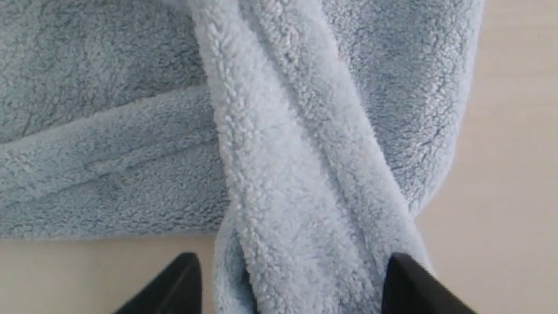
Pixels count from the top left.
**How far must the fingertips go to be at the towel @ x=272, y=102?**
About 2.1 in.

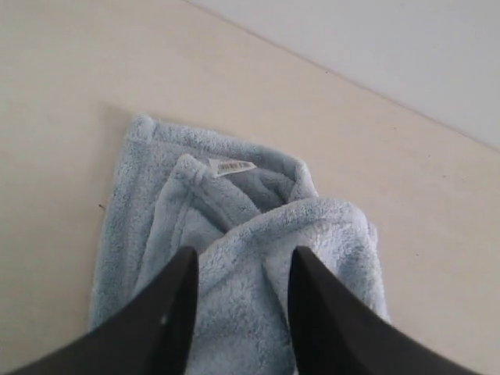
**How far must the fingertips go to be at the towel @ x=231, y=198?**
About 5.7 in.

